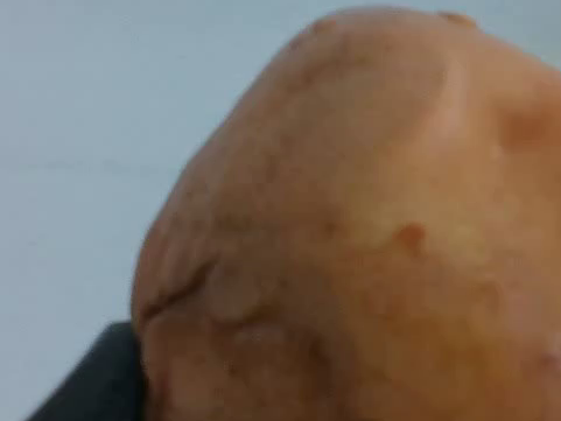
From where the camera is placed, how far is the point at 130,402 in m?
0.10

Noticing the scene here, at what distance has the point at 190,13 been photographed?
0.21 meters

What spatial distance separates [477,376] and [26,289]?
0.16 metres

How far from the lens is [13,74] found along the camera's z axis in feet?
0.72

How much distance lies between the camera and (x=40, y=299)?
234 millimetres

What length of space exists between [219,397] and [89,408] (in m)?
0.01

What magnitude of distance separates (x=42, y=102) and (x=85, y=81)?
1.0 cm

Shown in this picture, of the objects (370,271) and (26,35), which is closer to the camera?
(370,271)

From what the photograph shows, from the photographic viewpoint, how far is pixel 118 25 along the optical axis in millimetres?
215

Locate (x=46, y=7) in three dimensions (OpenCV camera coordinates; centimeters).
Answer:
(-4.7, -4.1, 21.5)

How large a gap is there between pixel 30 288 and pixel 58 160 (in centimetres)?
3.0

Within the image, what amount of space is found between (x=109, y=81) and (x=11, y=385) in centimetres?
7.2

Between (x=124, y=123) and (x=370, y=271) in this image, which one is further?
(x=124, y=123)

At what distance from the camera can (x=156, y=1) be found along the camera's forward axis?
0.21 m

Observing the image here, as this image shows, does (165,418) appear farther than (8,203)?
No

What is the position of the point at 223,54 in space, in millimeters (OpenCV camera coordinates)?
(-12, -32, 215)

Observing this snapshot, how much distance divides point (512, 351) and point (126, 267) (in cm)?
15.2

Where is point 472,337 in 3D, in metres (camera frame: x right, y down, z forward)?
(0.016, 0.011, 0.087)

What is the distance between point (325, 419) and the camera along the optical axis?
3.49 inches

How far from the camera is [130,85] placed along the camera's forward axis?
21.8cm

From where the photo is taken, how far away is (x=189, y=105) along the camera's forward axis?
219 millimetres
